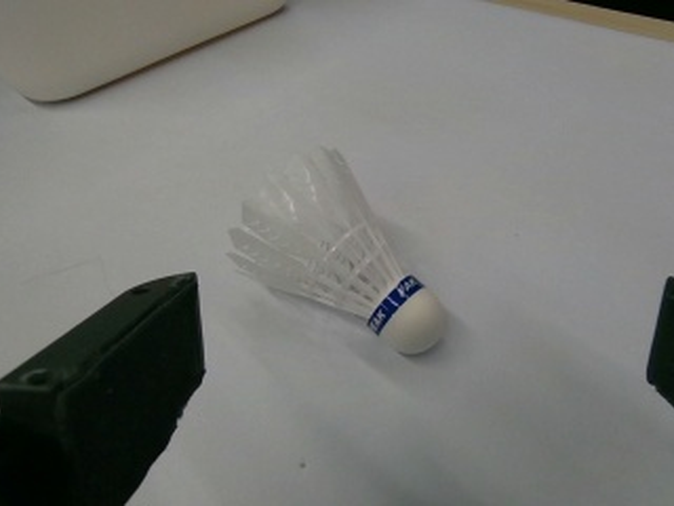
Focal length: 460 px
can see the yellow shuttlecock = No
sensor-to-pixel (616,407) distance (m) = 0.144
shuttlecock position in the image = (338,254)
